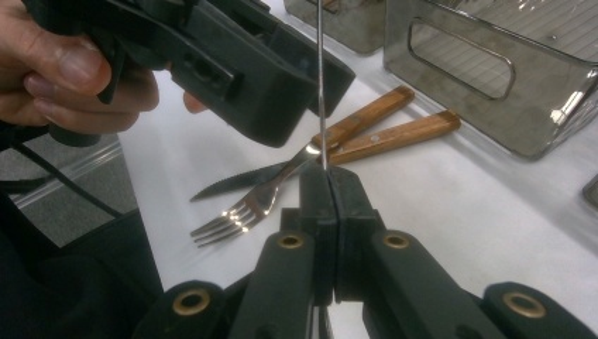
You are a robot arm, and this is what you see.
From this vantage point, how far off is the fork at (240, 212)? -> 8.5 in.
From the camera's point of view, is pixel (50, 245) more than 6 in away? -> Yes.
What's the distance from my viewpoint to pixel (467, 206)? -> 7.6 in.
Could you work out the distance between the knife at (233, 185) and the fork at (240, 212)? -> 1.0 in.
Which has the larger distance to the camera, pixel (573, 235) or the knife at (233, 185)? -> The knife at (233, 185).
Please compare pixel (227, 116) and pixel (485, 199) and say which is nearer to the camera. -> Pixel (227, 116).
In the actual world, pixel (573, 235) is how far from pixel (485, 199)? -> 1.8 in.
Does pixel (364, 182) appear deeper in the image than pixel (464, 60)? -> No.
